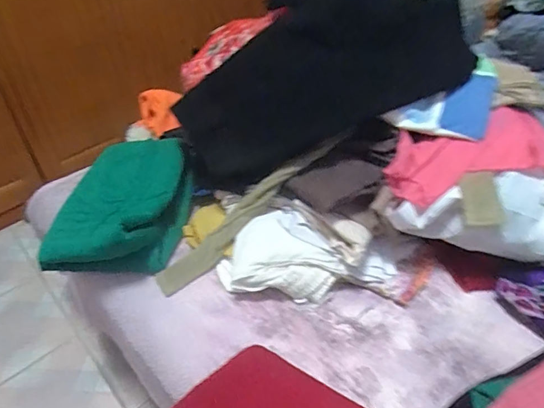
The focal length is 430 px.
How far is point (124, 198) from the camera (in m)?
0.746
